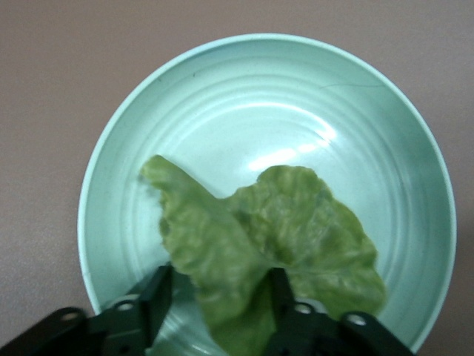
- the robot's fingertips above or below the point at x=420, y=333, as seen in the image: Above
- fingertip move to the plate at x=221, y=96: Right 0.0 cm / up 11.0 cm / forward 0.9 cm
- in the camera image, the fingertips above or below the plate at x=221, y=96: Below
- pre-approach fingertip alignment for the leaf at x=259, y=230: Right 2.1 cm / up 3.6 cm
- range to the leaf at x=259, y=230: 15.6 cm
